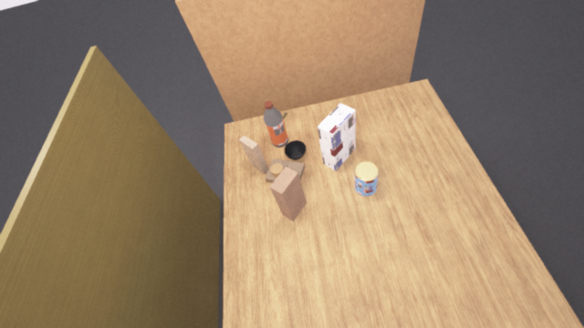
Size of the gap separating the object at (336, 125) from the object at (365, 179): 8.5 cm
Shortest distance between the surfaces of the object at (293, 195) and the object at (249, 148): 16.1 cm
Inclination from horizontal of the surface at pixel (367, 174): 2°
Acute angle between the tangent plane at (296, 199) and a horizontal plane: 90°
